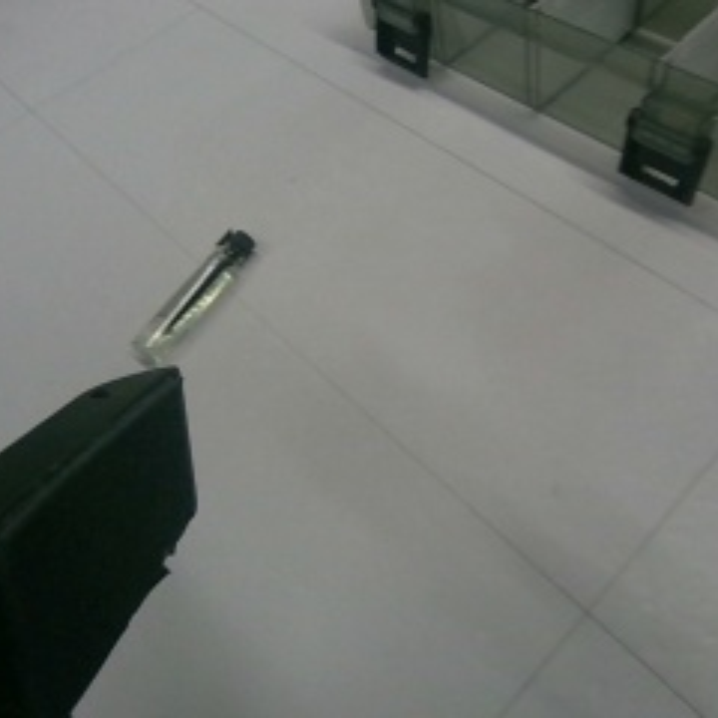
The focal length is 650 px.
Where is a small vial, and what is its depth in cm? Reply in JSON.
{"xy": [180, 312], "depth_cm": 21.1}
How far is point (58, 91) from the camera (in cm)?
28.9
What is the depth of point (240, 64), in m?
0.283
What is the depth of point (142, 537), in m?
0.077
